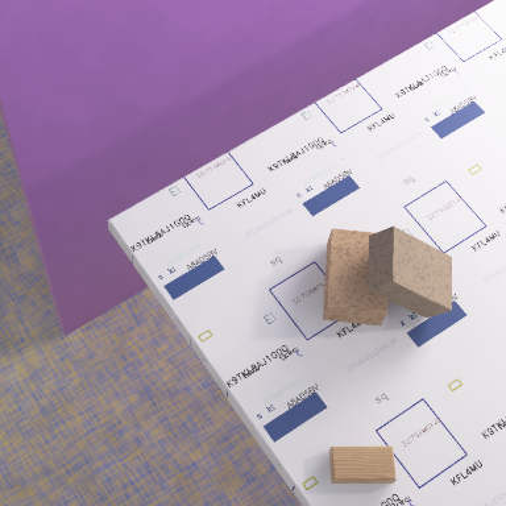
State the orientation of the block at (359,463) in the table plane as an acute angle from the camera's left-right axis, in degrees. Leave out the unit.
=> 2
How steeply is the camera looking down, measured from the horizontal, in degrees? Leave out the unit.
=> 64
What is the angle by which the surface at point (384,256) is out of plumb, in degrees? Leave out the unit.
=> 38
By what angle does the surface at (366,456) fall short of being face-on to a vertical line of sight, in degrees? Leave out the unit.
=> 0
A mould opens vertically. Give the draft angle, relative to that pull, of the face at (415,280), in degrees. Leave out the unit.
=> 52
